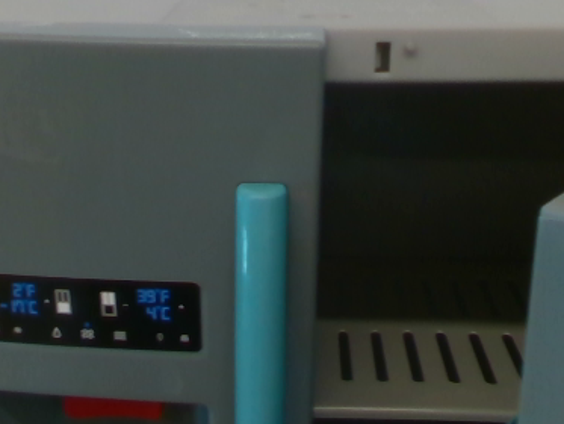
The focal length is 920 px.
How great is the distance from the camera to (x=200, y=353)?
1.088 ft

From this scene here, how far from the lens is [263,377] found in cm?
31.8

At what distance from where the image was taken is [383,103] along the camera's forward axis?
0.528m

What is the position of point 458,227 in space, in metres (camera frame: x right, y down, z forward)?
(0.105, 0.010, 0.555)

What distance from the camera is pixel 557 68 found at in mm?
314

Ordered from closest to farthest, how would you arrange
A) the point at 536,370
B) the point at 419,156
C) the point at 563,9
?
1. the point at 536,370
2. the point at 563,9
3. the point at 419,156

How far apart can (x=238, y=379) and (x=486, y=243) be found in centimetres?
27.6

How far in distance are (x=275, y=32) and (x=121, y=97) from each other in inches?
2.12

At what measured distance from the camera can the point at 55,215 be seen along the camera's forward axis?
313 millimetres

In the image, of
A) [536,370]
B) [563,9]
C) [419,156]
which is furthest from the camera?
[419,156]

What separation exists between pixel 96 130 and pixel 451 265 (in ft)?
0.986

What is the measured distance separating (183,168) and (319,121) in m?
0.048

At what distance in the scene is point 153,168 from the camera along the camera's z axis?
0.307 m

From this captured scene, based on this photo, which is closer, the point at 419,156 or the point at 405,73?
the point at 405,73

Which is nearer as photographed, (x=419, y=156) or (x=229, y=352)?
(x=229, y=352)

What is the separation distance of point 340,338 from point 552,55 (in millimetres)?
190

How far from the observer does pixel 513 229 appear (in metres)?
0.556

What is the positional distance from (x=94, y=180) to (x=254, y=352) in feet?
0.261

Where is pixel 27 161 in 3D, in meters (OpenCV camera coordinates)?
(-0.085, -0.017, 0.306)

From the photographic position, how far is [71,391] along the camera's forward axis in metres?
0.339

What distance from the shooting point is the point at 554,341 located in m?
0.244

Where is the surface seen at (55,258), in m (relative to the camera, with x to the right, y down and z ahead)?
(-0.079, 0.016, 0.318)
